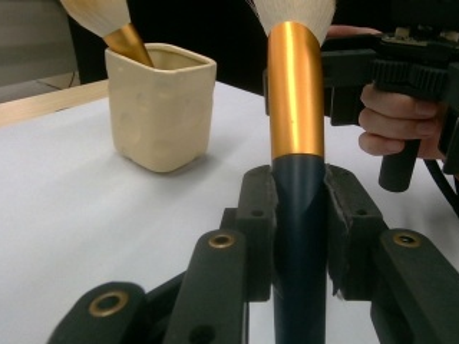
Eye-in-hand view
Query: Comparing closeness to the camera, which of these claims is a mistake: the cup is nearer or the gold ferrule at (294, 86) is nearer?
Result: the cup is nearer
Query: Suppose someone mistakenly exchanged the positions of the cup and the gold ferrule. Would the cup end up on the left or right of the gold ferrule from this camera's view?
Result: right
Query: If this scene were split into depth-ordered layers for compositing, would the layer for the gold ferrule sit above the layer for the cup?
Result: yes
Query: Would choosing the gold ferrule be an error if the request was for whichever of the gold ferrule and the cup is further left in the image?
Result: yes
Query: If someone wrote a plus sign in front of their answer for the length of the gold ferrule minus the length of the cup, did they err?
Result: yes
